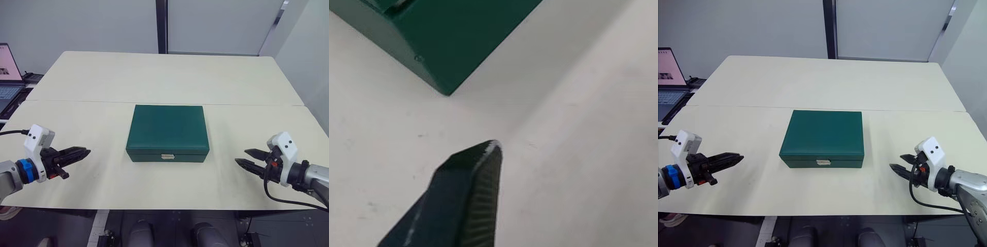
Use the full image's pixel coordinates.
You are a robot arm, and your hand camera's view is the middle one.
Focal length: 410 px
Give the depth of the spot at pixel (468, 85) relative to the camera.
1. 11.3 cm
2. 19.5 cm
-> 2
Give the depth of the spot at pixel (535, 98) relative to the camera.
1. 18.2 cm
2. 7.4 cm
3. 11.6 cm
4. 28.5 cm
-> 1
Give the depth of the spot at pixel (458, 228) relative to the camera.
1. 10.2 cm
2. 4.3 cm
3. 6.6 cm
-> 3
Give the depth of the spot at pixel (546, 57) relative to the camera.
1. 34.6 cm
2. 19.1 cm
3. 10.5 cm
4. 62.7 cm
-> 2
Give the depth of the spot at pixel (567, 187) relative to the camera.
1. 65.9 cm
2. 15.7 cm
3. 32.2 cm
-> 2
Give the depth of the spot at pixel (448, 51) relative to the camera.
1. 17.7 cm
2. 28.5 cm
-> 1
